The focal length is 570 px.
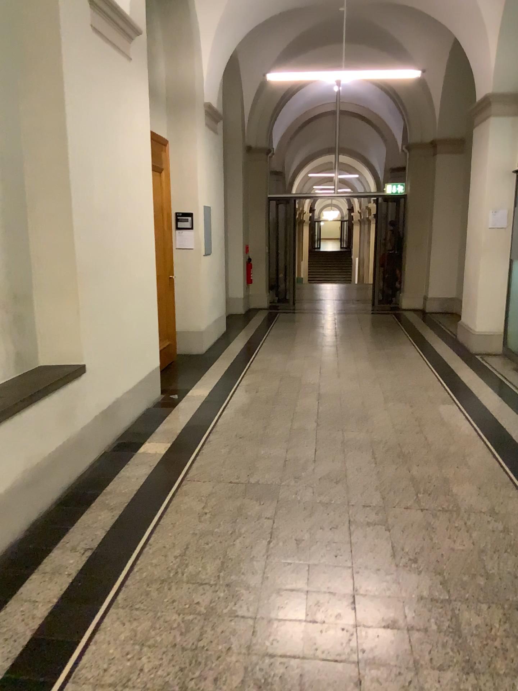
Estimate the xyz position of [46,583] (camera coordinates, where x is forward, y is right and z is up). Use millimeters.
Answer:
(2527, -933, -1078)

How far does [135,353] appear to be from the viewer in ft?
15.5

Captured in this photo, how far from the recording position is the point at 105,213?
13.2 feet

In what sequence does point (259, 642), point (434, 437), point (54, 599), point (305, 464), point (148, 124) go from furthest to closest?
point (148, 124)
point (434, 437)
point (305, 464)
point (54, 599)
point (259, 642)

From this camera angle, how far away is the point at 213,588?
8.22 ft

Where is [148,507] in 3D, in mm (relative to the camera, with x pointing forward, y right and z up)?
(3225, -615, -952)

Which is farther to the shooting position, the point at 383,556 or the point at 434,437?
the point at 434,437

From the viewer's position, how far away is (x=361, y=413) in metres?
4.78

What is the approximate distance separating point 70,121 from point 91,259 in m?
0.86

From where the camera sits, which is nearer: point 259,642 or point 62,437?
point 259,642

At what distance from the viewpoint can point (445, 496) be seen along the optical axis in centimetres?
331

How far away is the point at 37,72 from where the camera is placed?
329 cm

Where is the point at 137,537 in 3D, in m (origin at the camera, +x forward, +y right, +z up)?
(2.91, -0.61, -1.01)

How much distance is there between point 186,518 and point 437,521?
134cm

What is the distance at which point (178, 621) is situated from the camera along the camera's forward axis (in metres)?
2.29

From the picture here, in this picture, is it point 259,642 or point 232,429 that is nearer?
point 259,642

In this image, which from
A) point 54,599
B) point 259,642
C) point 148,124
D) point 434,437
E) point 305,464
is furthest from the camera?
point 148,124

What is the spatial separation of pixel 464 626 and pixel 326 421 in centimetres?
241

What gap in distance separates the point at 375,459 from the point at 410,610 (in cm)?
154

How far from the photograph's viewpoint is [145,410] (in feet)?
15.9

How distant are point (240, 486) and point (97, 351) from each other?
1.35m

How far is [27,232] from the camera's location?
11.2 feet

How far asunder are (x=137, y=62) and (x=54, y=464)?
3186 mm
